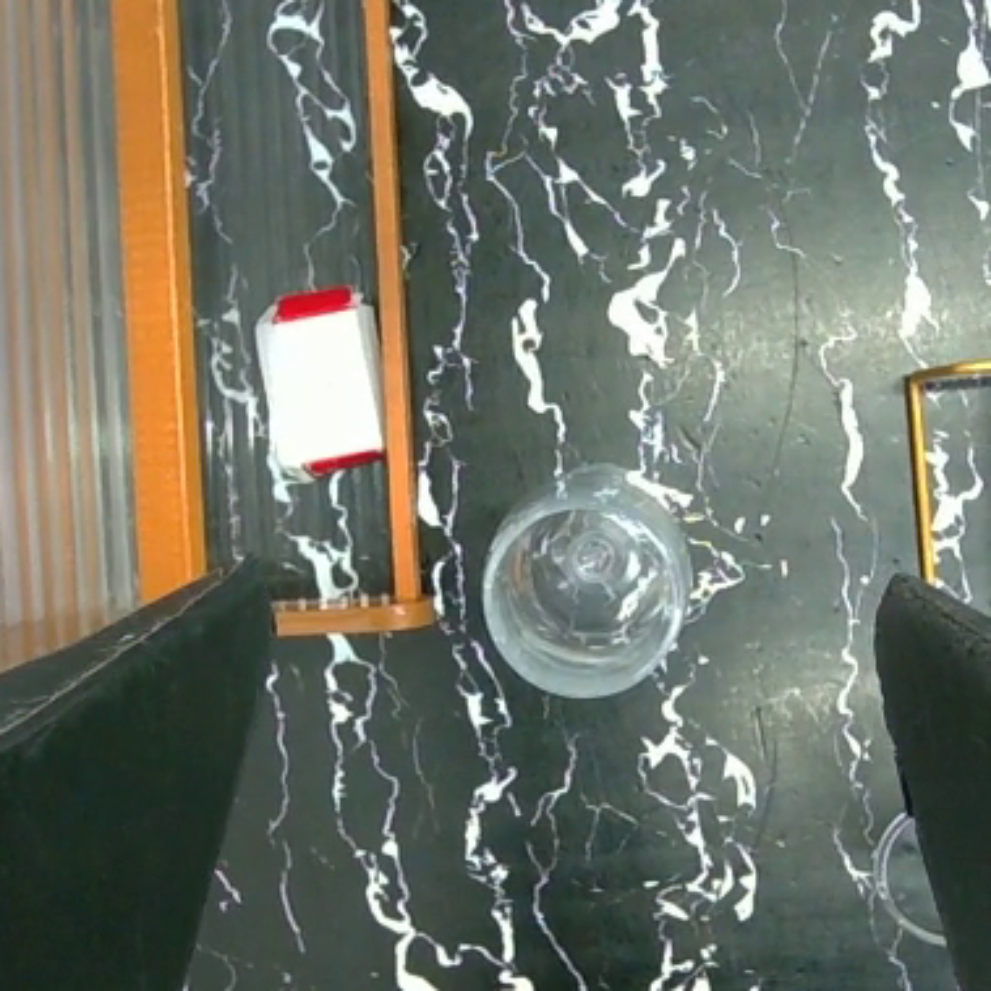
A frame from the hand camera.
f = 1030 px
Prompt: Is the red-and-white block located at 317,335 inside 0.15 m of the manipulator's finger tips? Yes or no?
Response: No.

